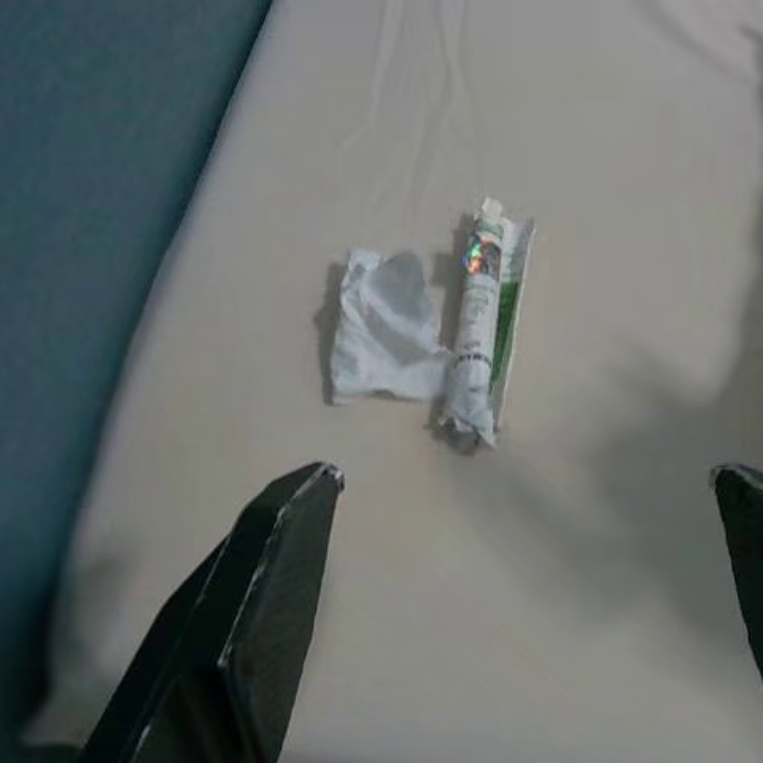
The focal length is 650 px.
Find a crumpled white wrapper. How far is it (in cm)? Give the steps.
Pixel: (379, 328)
Edges: (336, 326), (437, 326)
Apparent span = 437 - 336 = 101 px
Actual span: about 5.1 cm
Depth = focal length * actual span / apparent span = 650 * 5.1 / 101 = 32.8 cm
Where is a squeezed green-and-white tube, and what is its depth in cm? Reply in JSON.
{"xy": [484, 337], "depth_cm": 32.8}
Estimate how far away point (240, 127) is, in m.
0.409
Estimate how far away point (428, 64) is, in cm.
48.1
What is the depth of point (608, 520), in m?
0.283
